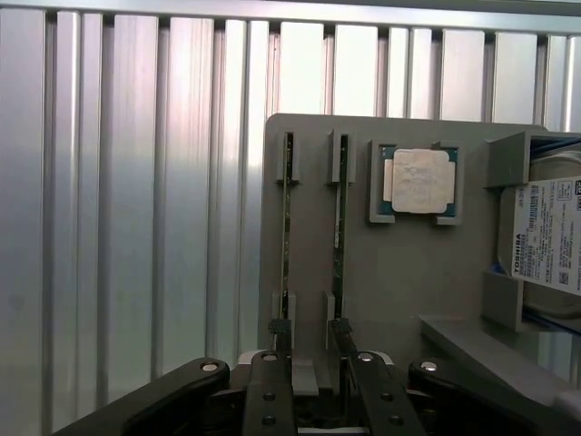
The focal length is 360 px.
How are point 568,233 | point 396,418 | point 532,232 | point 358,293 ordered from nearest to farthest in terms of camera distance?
point 396,418 < point 568,233 < point 532,232 < point 358,293

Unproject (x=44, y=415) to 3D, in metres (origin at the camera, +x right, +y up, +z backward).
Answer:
(-0.180, -0.142, -0.260)

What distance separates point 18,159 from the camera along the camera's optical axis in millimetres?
255

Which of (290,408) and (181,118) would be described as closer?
(290,408)

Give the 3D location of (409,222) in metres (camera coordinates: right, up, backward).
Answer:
(0.086, 0.000, -0.254)

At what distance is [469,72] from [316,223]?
6.34 inches

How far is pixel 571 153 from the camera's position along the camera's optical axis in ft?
0.63

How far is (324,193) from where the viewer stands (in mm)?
253

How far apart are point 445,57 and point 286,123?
12.9 centimetres

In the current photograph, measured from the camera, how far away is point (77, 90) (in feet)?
0.84

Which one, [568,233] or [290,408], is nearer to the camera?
[290,408]

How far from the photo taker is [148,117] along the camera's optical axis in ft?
0.84

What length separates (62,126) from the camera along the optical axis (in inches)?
10.06

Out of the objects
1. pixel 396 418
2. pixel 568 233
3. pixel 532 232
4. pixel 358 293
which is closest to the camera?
pixel 396 418

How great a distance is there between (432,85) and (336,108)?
0.244ft

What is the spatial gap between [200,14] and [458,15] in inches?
7.50

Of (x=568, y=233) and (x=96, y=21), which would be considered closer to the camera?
(x=568, y=233)

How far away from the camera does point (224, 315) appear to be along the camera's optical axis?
0.859 feet

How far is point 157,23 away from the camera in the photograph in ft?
0.84

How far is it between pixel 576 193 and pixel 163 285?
261mm

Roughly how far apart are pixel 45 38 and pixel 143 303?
20.5cm

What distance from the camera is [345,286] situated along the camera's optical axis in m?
0.25

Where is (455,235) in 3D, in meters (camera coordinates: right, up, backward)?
(0.119, -0.010, -0.256)
